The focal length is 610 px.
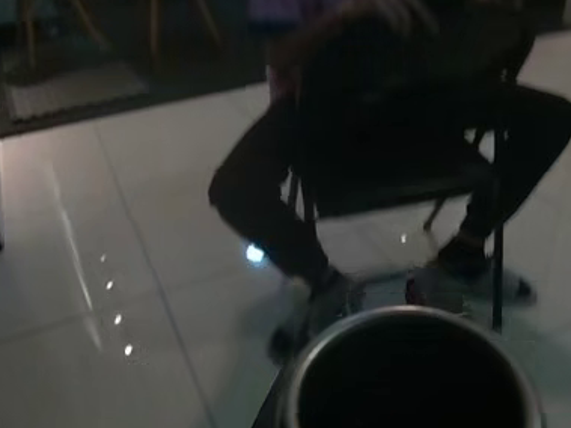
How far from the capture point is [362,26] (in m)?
0.847

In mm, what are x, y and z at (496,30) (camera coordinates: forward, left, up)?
(885, -313, 272)

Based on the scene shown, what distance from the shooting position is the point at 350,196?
0.977 metres

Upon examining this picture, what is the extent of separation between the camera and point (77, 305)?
1.279 meters

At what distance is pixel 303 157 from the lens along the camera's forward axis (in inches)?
39.55

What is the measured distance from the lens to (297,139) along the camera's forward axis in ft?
3.216

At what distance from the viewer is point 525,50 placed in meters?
0.917

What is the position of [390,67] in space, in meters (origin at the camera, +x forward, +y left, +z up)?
(0.893, -0.155, 0.216)

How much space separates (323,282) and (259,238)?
153mm

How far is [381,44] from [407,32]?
40 mm

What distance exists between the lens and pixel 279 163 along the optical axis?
3.217 feet

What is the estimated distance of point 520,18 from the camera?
2.878 ft

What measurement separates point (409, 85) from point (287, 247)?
33.2 centimetres

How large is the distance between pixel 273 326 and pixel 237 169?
1.240 feet

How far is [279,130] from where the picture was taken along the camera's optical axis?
3.174 feet

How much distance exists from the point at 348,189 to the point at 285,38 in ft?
0.843

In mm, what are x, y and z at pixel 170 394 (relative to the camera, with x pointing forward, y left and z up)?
(1076, 203, -320)

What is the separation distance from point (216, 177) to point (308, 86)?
0.203 metres
